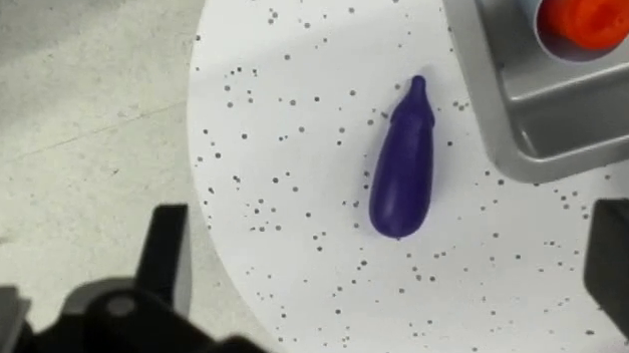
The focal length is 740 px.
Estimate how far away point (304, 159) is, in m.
0.420
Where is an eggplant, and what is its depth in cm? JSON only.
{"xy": [403, 172], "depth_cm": 37.8}
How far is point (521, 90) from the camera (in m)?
0.431
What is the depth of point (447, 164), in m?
0.412
